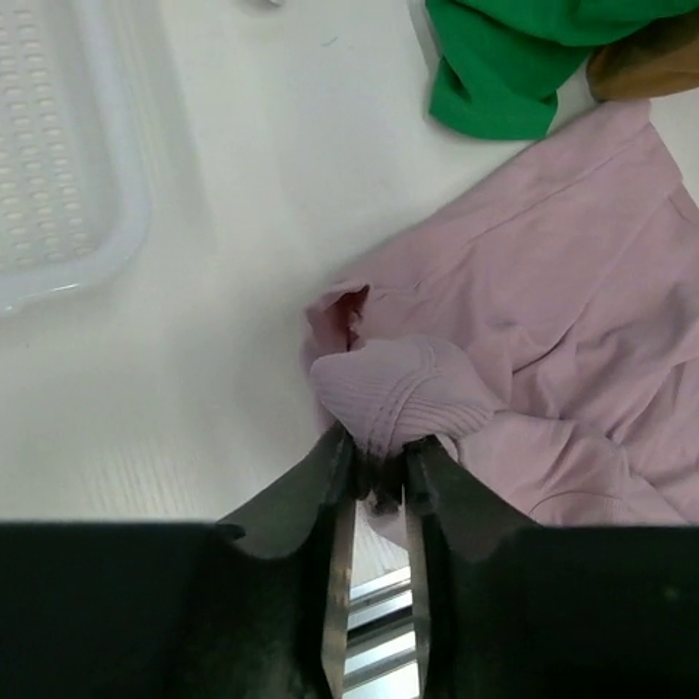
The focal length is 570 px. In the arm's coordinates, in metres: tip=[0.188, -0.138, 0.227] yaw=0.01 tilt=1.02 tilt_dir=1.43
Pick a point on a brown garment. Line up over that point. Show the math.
Brown garment: pixel (679, 54)
Where the gripper would land: (306, 431)
Offset right in the picture: about 0.206 m
Offset up in the picture: about 0.226 m
Picture right, in the arm's axes = (cos(yaw), sin(yaw)) = (cos(0.01), sin(0.01)) = (1.000, 0.010)
Picture up, in the arm's axes = (-sin(yaw), cos(yaw)) = (-0.010, 1.000)
Move = offset right * picture right + offset up * picture up = 0.206 * (1.000, 0.010) + 0.226 * (-0.010, 1.000) = (0.204, 0.228) m
Goal = tip + move = (0.188, -0.138) + (0.204, 0.228) = (0.392, 0.090) m
Length of the move = sqrt(0.204^2 + 0.228^2) = 0.306 m
Already lined up (within 0.02 m)? 0.306 >= 0.02, so no
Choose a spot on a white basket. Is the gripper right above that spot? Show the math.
White basket: pixel (38, 207)
Where the gripper would land: (306, 431)
Offset right in the picture: about -0.164 m
Offset up in the picture: about 0.132 m
Picture right, in the arm's axes = (cos(yaw), sin(yaw)) = (cos(0.01), sin(0.01)) = (1.000, 0.010)
Picture up, in the arm's axes = (-sin(yaw), cos(yaw)) = (-0.010, 1.000)
Move = offset right * picture right + offset up * picture up = -0.164 * (1.000, 0.010) + 0.132 * (-0.010, 1.000) = (-0.165, 0.130) m
Goal = tip + move = (0.188, -0.138) + (-0.165, 0.130) = (0.023, -0.008) m
Length of the move = sqrt((-0.165)^2 + 0.130^2) = 0.210 m
Lined up (within 0.02 m)? 0.210 >= 0.02, so no
